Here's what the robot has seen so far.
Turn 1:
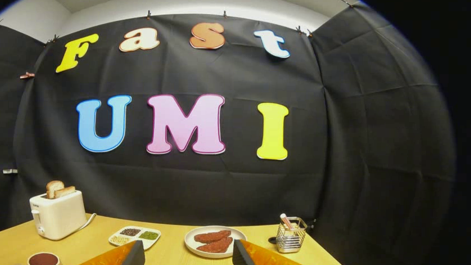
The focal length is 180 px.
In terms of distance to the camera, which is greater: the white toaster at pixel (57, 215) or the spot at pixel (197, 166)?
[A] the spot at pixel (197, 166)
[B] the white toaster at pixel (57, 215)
[A]
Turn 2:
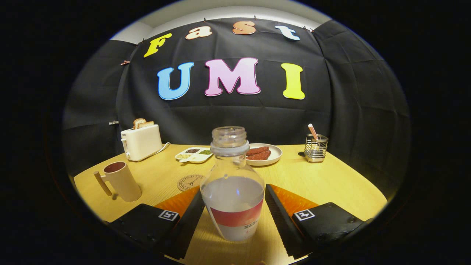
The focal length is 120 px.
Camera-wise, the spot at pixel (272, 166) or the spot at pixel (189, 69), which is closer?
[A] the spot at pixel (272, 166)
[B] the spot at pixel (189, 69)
[A]
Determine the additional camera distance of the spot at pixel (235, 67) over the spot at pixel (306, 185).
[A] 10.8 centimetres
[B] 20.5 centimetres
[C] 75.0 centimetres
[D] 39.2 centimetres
[D]
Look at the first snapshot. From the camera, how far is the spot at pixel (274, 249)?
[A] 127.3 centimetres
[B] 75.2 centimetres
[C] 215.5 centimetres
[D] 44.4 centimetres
[D]
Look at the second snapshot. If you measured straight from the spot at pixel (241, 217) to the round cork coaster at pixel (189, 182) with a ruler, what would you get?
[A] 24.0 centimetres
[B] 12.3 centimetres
[A]
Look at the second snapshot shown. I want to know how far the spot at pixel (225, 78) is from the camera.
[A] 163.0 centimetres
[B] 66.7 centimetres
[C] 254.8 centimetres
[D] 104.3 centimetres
[B]
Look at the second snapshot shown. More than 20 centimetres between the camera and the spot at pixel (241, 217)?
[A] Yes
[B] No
[B]
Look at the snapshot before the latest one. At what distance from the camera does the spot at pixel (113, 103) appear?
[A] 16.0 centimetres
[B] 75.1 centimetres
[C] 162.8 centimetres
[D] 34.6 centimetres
[B]
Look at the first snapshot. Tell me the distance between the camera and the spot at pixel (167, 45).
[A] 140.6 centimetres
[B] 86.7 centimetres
[B]
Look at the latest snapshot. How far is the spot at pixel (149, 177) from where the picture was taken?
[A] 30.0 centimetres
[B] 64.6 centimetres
[A]
